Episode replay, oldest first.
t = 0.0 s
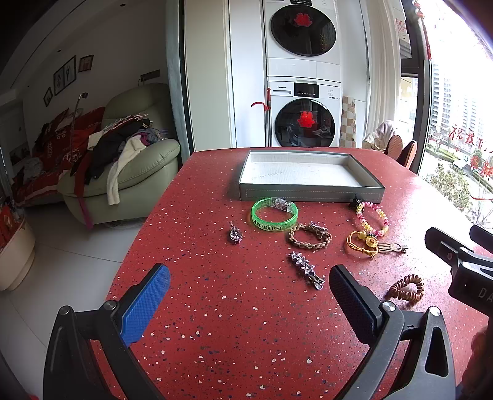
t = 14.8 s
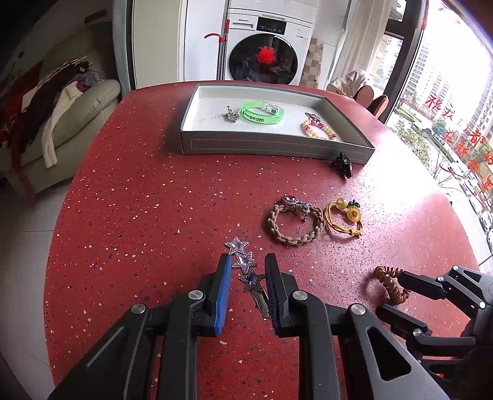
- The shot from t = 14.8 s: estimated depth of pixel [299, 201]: 19.0 cm
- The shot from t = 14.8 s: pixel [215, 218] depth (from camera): 17.6 cm
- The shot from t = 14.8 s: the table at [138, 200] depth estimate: 17.8 cm
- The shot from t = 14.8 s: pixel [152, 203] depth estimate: 17.7 cm
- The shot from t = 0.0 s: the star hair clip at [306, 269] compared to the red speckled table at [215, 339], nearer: the red speckled table
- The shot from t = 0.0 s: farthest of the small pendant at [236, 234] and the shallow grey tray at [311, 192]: the shallow grey tray
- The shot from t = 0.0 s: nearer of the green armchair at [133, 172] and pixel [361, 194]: pixel [361, 194]
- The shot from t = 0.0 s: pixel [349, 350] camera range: 12.3 cm
